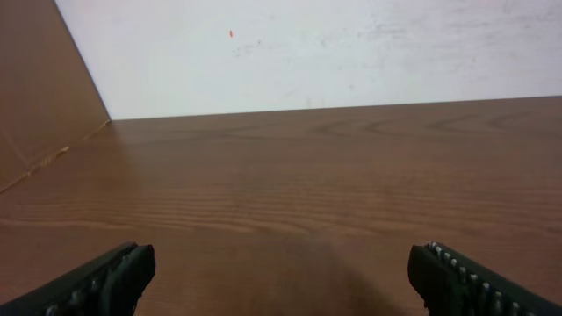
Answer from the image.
Input: Check whether the distance from the camera to the white wall at [334, 53] exceeds 400 mm. (yes/no)
Output: Yes
Input: Looking at this photo, what's the depth of the point at [536, 95]? No need to be exact. Tell me briefly.
Output: 536 mm.
Input: From the camera's point of view, is the brown cardboard panel at [44, 88] more than 1000 mm away? (yes/no)
Output: No
Input: Distance between the point at [234, 57] and the brown cardboard panel at [44, 88] please
No need to be exact. Tell me briefly.
Output: Straight line: 373 mm.
